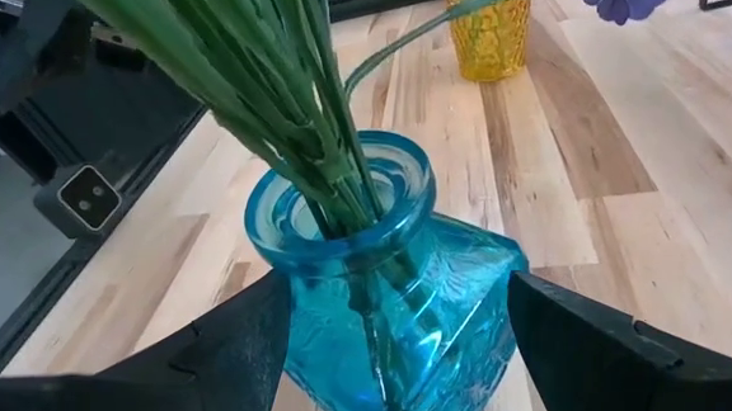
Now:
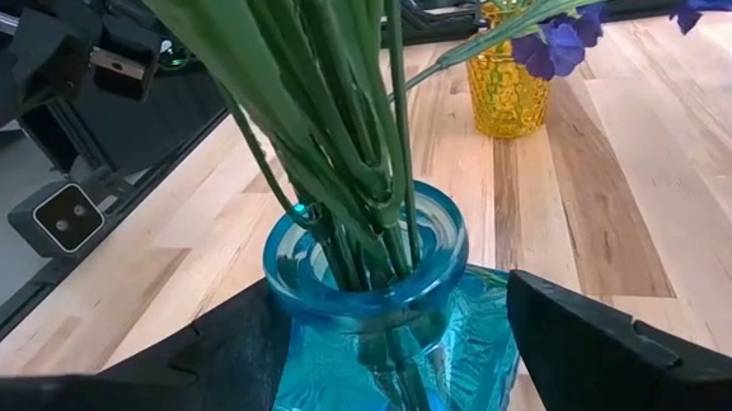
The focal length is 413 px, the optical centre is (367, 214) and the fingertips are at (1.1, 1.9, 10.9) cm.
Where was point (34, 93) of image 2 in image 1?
[44, 70]
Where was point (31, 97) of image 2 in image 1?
[42, 74]
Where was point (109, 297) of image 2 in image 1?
[143, 262]
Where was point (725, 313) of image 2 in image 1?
[699, 195]
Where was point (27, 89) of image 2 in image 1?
[39, 65]
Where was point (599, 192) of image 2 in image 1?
[582, 115]
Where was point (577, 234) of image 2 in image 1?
[567, 152]
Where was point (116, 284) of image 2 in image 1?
[145, 252]
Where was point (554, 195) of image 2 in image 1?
[542, 123]
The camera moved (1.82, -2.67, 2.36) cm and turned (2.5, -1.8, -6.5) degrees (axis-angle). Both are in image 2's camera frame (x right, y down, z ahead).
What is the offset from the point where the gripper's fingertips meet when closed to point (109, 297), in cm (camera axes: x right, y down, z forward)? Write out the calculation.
Match in image 1: (143, 262)
Lens distortion: small
With the camera's turn undone = (143, 262) rotated by (-2.5, 1.8, 6.5) degrees = (154, 255)
Parallax in x = 154 - 109 = 45 px
Pixels from centre = 154 - 367 = -213 px
Depth = (focal length * move right - pixels from centre * move ahead) / parallax = (413 * 1.82 - (-213) * 2.36) / 45 = (751.66 - (-502.68)) / 45 = 1254.34 / 45 = 27.9 cm
Right of the camera ≈ -17.6 cm
Down from the camera ≈ 5.7 cm
From the fingertips = (right, down, depth) - fingertips = (-17.6, 5.7, 27.9) - (1.1, 1.9, 10.9) = (-18.7, 3.8, 17.0) cm
Would the fingertips close on that exact spot? no
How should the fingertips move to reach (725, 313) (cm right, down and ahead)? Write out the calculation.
Match in image 1: (699, 195)
Lens distortion: small
With the camera's turn undone = (699, 195) rotated by (-2.5, 1.8, 6.5) degrees = (720, 252)
Parallax in y = 252 - 313 = -61 px
Pixels from centre = 252 - 214 = 38 px
Depth = (focal length * move down - pixels from centre * move ahead) / parallax = (413 * (-2.67) - 38 * 2.36) / (-61) = (-1102.71 - 89.68) / (-61) = -1192.39 / (-61) = 19.5 cm
Right of the camera ≈ 17.1 cm
Down from the camera ≈ 4.8 cm
From the fingertips = (right, down, depth) - fingertips = (17.1, 4.8, 19.5) - (1.1, 1.9, 10.9) = (16.0, 2.9, 8.6) cm
Would the fingertips close on that exact spot? no
